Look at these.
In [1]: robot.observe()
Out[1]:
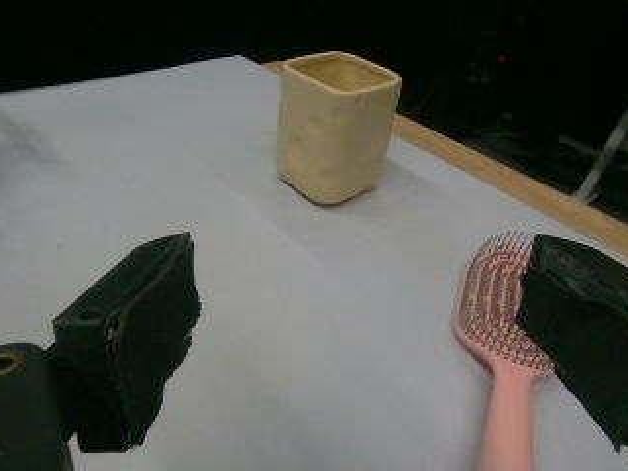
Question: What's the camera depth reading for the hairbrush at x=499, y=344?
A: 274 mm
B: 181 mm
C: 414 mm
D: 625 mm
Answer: A

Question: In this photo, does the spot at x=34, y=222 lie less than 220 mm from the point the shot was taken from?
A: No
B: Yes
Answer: A

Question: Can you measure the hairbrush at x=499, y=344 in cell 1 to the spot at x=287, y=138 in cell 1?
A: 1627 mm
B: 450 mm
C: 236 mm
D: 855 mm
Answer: C

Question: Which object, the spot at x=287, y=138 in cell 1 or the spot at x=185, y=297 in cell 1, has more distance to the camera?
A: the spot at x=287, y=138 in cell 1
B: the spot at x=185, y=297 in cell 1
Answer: A

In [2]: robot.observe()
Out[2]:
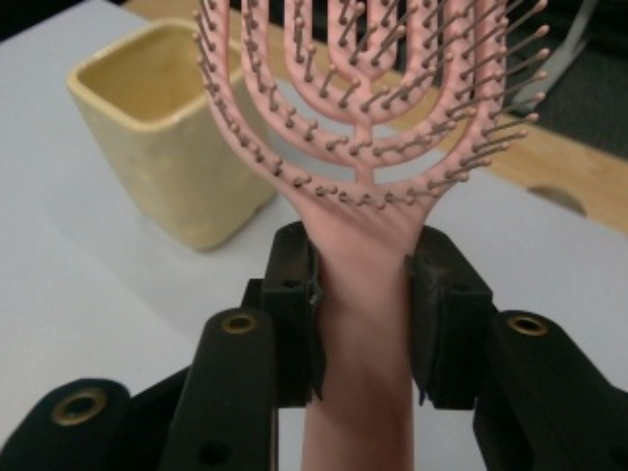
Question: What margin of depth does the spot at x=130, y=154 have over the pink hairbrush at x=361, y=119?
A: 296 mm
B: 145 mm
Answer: B

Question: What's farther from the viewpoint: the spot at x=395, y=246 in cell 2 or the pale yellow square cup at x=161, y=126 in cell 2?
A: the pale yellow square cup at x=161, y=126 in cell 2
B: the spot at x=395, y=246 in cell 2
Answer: A

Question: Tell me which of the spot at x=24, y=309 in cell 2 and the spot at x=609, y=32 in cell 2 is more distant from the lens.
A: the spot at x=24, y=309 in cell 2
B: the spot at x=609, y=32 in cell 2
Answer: B

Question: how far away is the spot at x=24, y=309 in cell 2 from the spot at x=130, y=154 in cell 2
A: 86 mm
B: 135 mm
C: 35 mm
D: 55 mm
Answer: B

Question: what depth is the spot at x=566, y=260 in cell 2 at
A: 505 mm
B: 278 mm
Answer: B

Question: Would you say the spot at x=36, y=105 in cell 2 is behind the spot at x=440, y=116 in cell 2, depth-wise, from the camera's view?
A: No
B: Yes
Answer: B

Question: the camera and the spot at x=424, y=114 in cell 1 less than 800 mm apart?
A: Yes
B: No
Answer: B

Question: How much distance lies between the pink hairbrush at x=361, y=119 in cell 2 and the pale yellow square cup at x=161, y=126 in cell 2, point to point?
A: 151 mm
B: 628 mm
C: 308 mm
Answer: A

